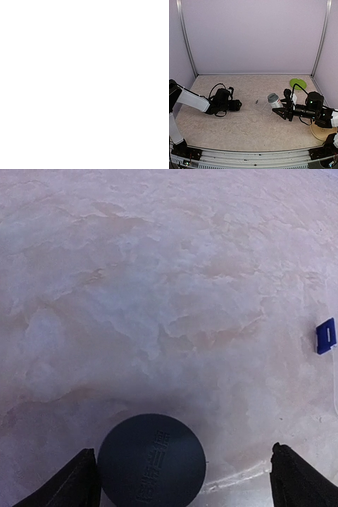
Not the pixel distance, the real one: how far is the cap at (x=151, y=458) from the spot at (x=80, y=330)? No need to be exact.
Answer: About 8 centimetres
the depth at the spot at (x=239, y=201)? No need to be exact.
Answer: About 23 centimetres
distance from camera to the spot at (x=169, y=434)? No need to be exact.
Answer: About 11 centimetres
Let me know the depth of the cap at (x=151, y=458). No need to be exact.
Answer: About 10 centimetres
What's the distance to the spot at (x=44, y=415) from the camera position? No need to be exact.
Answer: About 12 centimetres
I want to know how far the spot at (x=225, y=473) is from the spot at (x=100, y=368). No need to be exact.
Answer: About 9 centimetres
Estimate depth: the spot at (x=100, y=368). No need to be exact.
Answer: About 13 centimetres
